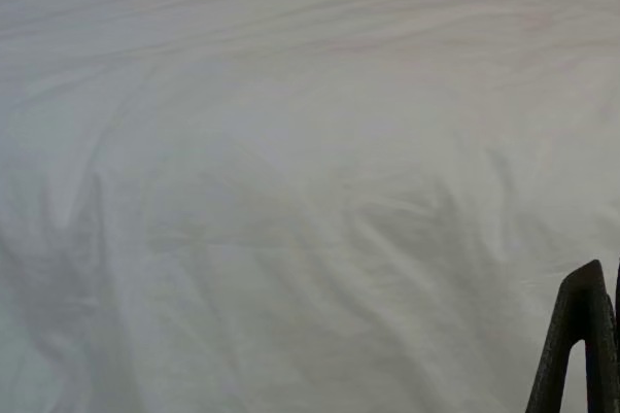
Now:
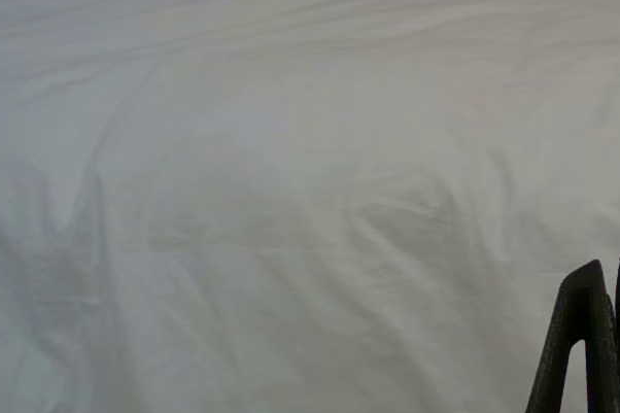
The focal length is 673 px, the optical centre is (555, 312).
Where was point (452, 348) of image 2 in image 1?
[452, 348]
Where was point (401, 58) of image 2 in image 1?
[399, 58]
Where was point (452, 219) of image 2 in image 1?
[452, 220]
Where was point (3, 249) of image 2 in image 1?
[2, 250]
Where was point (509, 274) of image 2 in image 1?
[508, 274]
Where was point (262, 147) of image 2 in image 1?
[261, 148]
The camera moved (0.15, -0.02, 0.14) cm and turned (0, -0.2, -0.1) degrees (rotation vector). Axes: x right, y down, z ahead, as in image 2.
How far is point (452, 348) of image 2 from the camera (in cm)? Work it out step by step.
Same point in image 1: (452, 348)
Lens distortion: small
Without the rotation = (452, 348) rotated by (0, 0.2, 0.1) degrees = (454, 348)
Disparity in x = 454 − 452 = 2 px, too small to triangulate
Depth by eye ≈ 48.5 cm
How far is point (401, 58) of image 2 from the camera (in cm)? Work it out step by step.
Same point in image 1: (399, 58)
Lens distortion: small
Without the rotation = (399, 58) rotated by (0, 0.2, 0.1) degrees = (402, 58)
Disparity in x = 402 − 401 = 1 px, too small to triangulate
Depth by eye ≈ 56.7 cm
